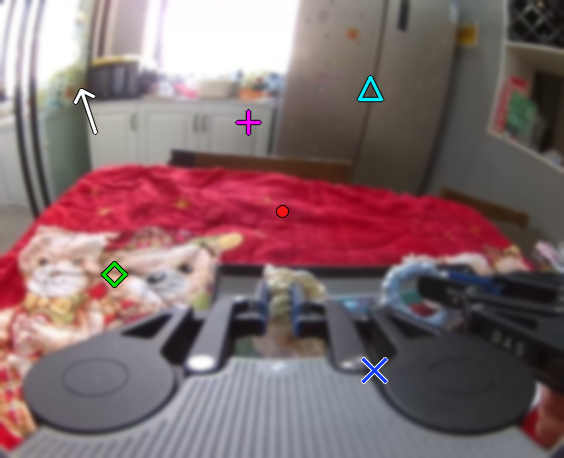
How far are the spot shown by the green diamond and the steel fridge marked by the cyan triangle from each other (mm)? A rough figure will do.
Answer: 1325 mm
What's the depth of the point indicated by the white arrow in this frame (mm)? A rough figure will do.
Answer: 1345 mm
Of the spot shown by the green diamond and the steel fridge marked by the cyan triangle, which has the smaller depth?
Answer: the spot shown by the green diamond
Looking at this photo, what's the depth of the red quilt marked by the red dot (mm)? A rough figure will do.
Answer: 393 mm
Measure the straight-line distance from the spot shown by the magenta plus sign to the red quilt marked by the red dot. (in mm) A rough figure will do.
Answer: 1317 mm
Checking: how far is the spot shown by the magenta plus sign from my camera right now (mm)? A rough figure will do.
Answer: 1541 mm
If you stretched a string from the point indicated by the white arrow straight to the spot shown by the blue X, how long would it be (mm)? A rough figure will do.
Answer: 2235 mm
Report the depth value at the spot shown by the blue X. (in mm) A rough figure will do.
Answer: 57 mm
